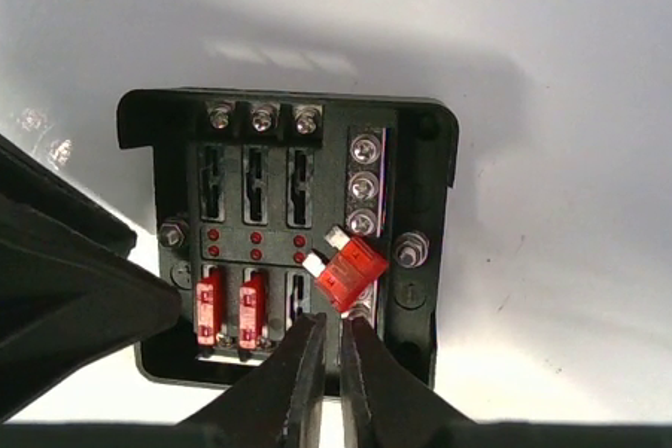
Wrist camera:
Ignoring sideways offset, the small red fuse @ (254, 289) is ahead of the fingertips along the gripper's pointing direction by 18 mm.
With the gripper as reference, the small red fuse @ (254, 289) sits to the left.
